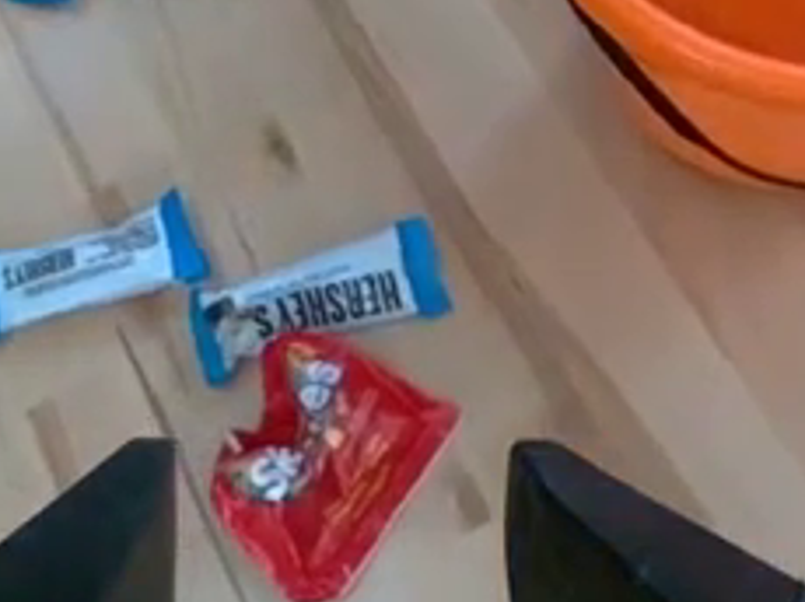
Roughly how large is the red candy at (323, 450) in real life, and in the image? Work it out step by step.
Physical size ~ 7.5 cm
Edge pixels: (257, 565), (373, 365)
Size in pixels = sqrt((373 - 257)**2 + (565 - 365)**2) = 231 px
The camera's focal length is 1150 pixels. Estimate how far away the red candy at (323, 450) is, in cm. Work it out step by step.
Distance = focal length * physical size / size in pixels = 1150 * 7.5 / 231 = 37.3 cm
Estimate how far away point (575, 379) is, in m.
0.369
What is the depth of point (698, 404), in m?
0.357
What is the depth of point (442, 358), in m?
0.382
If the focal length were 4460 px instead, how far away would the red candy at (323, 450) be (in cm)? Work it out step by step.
Distance = focal length * physical size / size in pixels = 4460 * 7.5 / 231 = 144.8 cm
